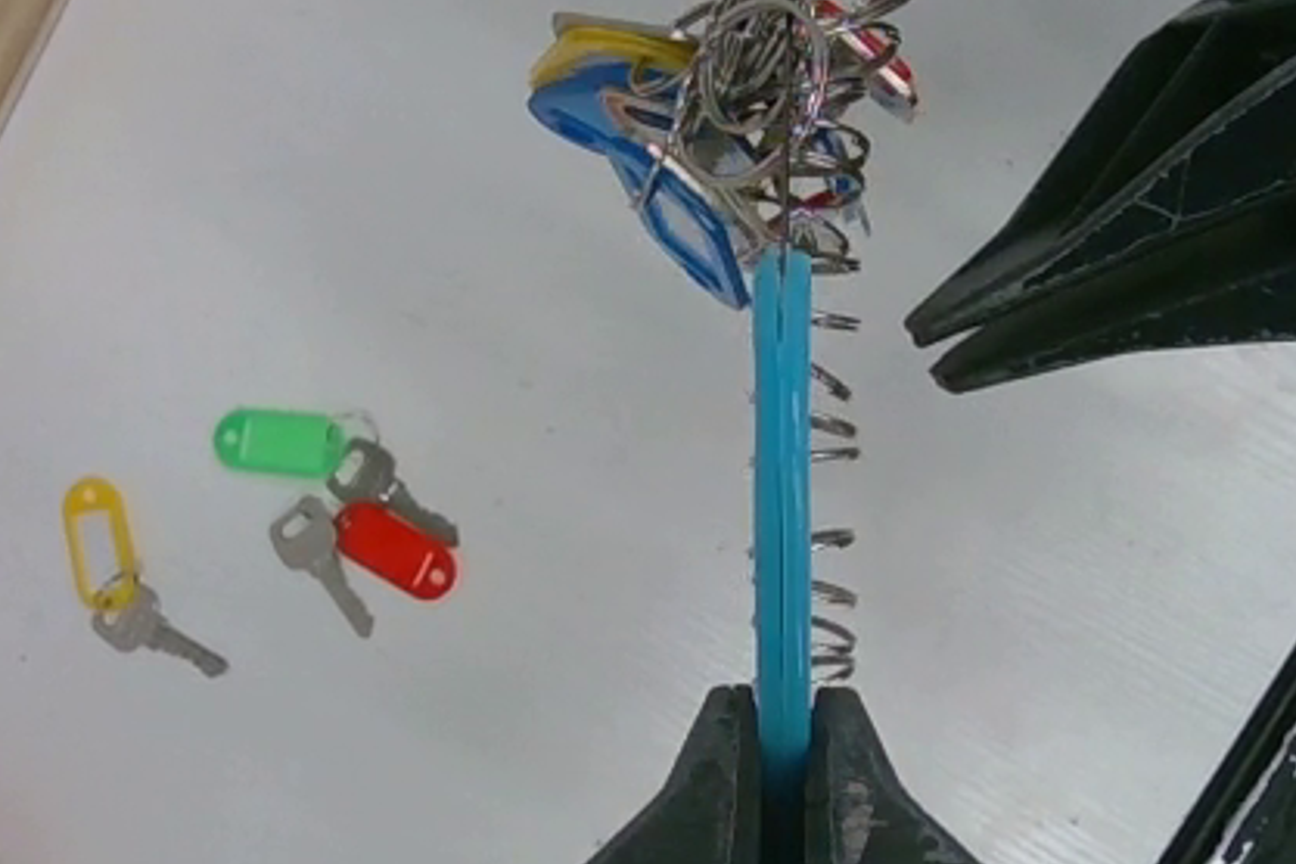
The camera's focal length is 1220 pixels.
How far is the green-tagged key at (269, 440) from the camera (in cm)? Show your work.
True size ≈ 4.7 cm
Edge pixels: (215, 434), (342, 449)
Size in the image = √((342 - 215)² + (449 - 434)²) = 128 px
Distance from the camera = focal length · true size / size in the image = 1220 · 4.7 / 128 = 44.8 cm
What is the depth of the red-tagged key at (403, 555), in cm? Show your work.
True size ≈ 4.8 cm
Edge pixels: (337, 516), (452, 584)
Size in the image = √((452 - 337)² + (584 - 516)²) = 134 px
Distance from the camera = focal length · true size / size in the image = 1220 · 4.8 / 134 = 43.7 cm
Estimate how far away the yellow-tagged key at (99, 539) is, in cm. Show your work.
True size ≈ 5.0 cm
Edge pixels: (87, 476), (114, 610)
Size in the image = √((114 - 87)² + (610 - 476)²) = 137 px
Distance from the camera = focal length · true size / size in the image = 1220 · 5.0 / 137 = 44.5 cm
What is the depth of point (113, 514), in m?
0.44
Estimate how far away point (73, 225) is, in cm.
43.3
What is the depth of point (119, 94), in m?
0.43
